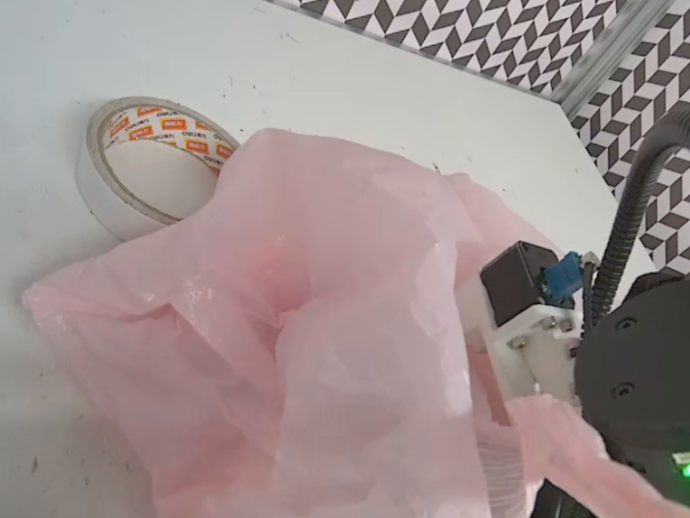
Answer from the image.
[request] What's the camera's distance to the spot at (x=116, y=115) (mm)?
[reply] Maybe 364 mm.
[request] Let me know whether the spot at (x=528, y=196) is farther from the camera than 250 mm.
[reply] Yes.
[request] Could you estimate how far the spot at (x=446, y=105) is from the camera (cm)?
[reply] That's 60.8 cm.
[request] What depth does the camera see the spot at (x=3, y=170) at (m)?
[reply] About 0.335 m from the camera.
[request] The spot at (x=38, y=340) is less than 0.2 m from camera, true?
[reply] No.
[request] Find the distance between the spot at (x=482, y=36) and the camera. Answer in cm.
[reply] I'd estimate 69.1 cm.
